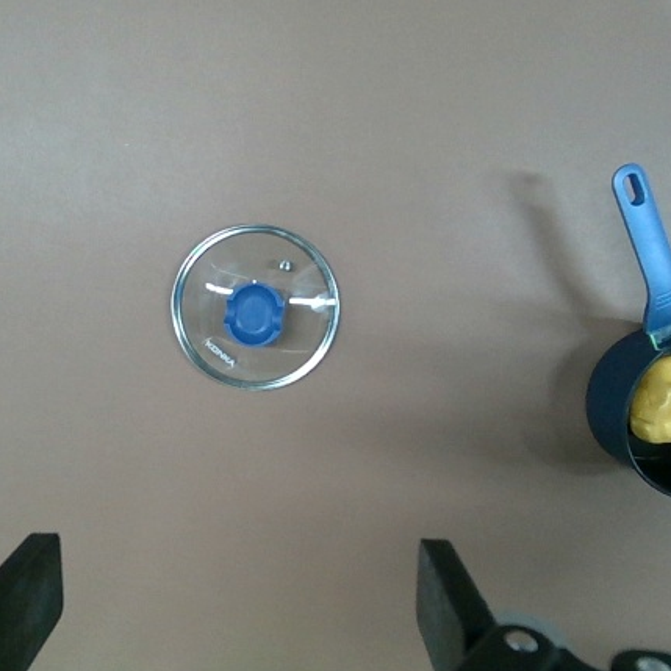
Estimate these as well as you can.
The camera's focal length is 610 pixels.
Suppose the planner flips the frame vertically. Which side, right or left, holds the handle?

Right.

If the photo were rotated 180 degrees, which side of the blue knob would the handle be on, right or left?

Left.

